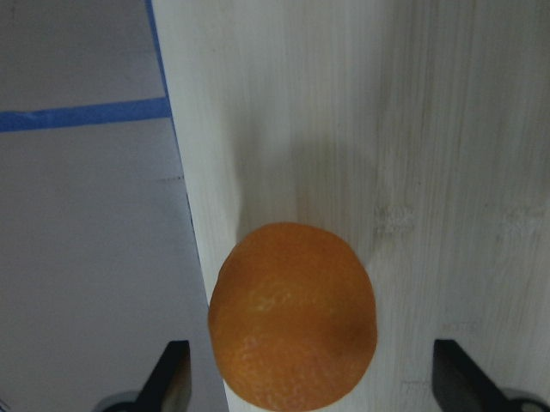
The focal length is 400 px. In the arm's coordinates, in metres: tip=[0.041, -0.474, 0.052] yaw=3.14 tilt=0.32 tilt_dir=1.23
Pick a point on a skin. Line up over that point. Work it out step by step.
Skin: pixel (309, 390)
Spot straight below the gripper: (308, 350)
Offset right in the image ≈ 0.002 m
Offset up in the image ≈ -0.005 m
Image right, in the arm's axes = (cos(yaw), sin(yaw)) = (cos(3.14), sin(3.14)) = (-1.000, 0.002)
Image up, in the arm's axes = (-sin(yaw), cos(yaw)) = (-0.002, -1.000)
Move = offset right × image right + offset up × image up = 0.002 × (-1.000, 0.002) + (-0.005) × (-0.002, -1.000) = (-0.002, 0.005) m
Target = tip + move = (0.041, -0.474) + (-0.002, 0.005) = (0.039, -0.469) m
Distance to move = √((-0.002)² + 0.005²) = 0.005 m
Already lined up (within 0.02 m)? 0.005 < 0.02, so yes
